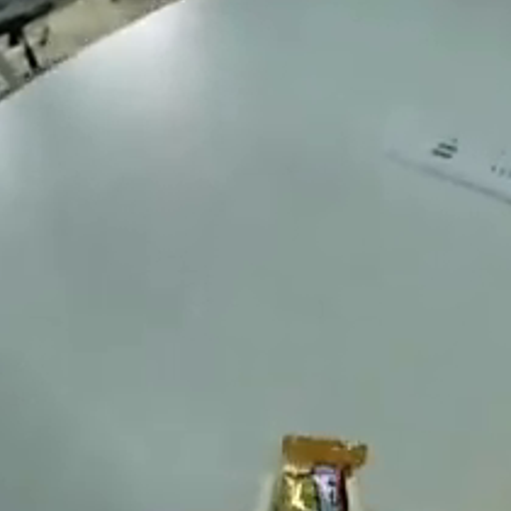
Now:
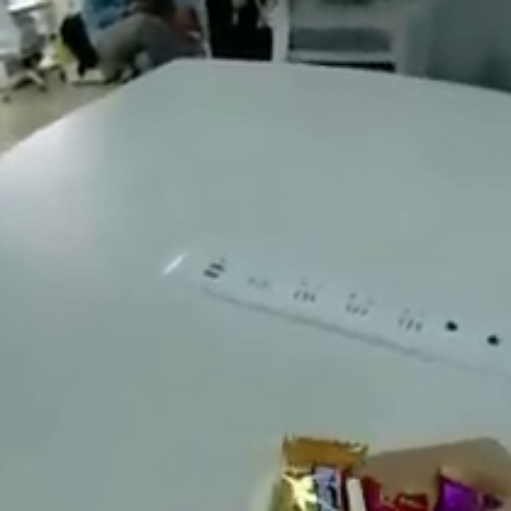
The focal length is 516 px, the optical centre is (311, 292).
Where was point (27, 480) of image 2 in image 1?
[199, 413]
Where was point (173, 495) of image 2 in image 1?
[431, 444]
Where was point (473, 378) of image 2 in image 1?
out of view
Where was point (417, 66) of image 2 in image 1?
out of view
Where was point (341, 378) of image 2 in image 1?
out of view
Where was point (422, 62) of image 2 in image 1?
out of view
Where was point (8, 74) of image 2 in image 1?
out of view
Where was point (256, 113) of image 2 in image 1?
out of view
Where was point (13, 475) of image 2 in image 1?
[175, 404]
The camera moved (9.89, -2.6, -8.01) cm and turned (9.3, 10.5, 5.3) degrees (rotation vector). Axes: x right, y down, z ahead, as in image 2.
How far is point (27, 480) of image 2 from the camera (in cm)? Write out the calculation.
Same point in image 1: (199, 413)
Lens distortion: too large to triangulate
Estimated depth ≈ 27.6 cm
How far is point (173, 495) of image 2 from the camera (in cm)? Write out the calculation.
Same point in image 1: (431, 444)
Lens distortion: too large to triangulate
Estimated depth ≈ 27.3 cm
